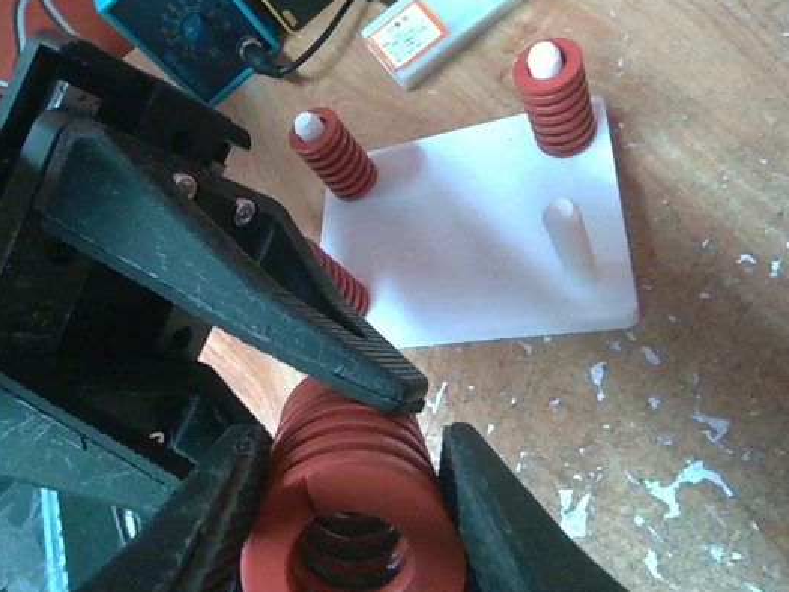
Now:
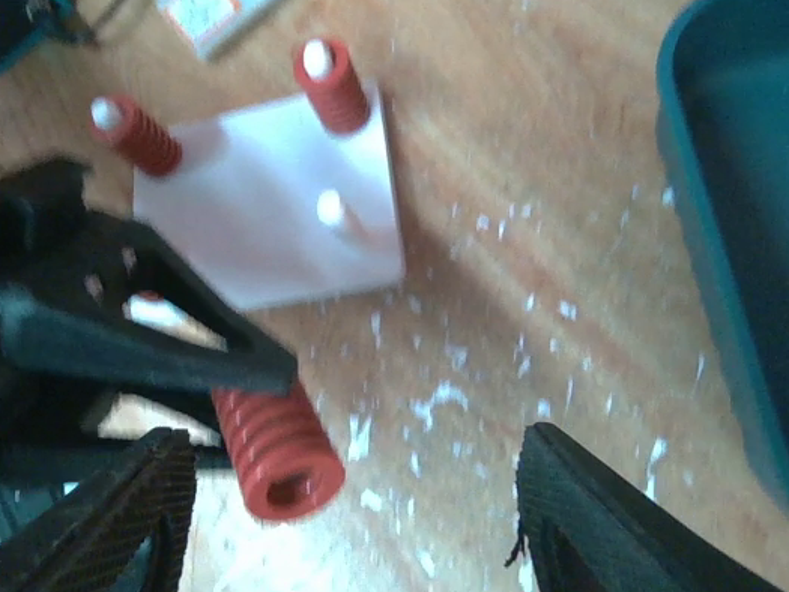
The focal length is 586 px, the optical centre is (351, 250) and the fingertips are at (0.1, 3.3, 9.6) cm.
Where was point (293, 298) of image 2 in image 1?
[492, 334]
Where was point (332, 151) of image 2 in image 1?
[549, 170]
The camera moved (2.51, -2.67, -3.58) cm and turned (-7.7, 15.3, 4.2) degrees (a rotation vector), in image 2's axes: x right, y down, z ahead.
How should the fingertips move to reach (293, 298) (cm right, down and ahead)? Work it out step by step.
In image 1: (492, 334)
Lens distortion: small
With the camera's turn undone = (492, 334) rotated by (7.7, -15.3, -4.2) degrees = (335, 249)
Disparity in y = 249 - 298 = -49 px
Pixels from centre = 249 - 250 = -1 px
Depth = (focal length * move down - pixels from centre * move ahead) / disparity = (586 * (-2.67) - (-1) * (-3.58)) / (-49) = (-1564.62 - 3.58) / (-49) = -1568.2 / (-49) = 32.0 cm
Right of the camera = (x - centre x) * depth / focal length = (293 - 351) * 32.0 / 586 = -3.2 cm
Down from the camera = (y - centre y) * depth / focal length = (298 - 250) * 32.0 / 586 = 2.6 cm
From the fingertips = (right, down, depth) - fingertips = (-3.2, 2.6, 32.0) - (0.1, 3.3, 9.6) = (-3.3, -0.7, 22.4) cm
Would the fingertips close on that exact spot? no
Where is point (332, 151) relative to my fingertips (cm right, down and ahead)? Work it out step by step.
In image 1: (549, 170)
Lens distortion: small
With the camera's turn undone = (549, 170) rotated by (7.7, -15.3, -4.2) degrees = (380, 85)
Disparity in y = 85 - 151 = -66 px
Pixels from centre = 85 - 250 = -165 px
Depth = (focal length * move down - pixels from centre * move ahead) / disparity = (586 * (-2.67) - (-165) * (-3.58)) / (-66) = (-1564.62 - 590.7) / (-66) = -2155.32 / (-66) = 32.7 cm
Right of the camera = (x - centre x) * depth / focal length = (332 - 351) * 32.7 / 586 = -1.1 cm
Down from the camera = (y - centre y) * depth / focal length = (151 - 250) * 32.7 / 586 = -5.5 cm
From the fingertips = (right, down, depth) - fingertips = (-1.1, -5.5, 32.7) - (0.1, 3.3, 9.6) = (-1.2, -8.8, 23.1) cm
Would the fingertips close on that exact spot? no
